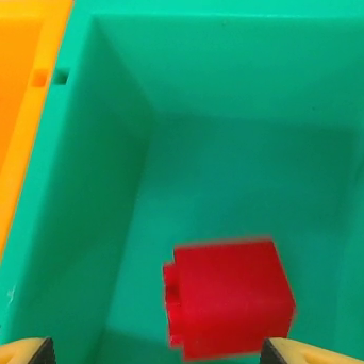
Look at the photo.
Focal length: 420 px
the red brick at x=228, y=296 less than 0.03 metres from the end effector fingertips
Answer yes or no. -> no
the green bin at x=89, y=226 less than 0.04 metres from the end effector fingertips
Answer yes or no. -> no
